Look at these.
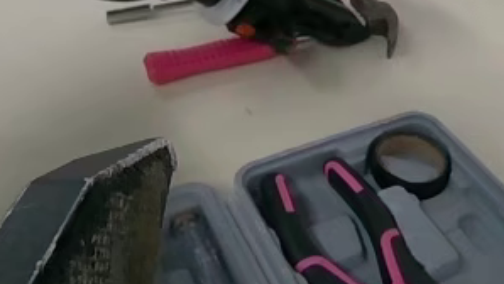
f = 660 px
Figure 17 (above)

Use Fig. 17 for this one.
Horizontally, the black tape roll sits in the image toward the right.
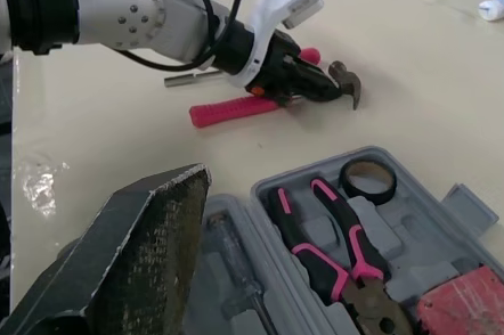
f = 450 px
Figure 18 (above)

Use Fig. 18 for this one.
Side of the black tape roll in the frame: right.
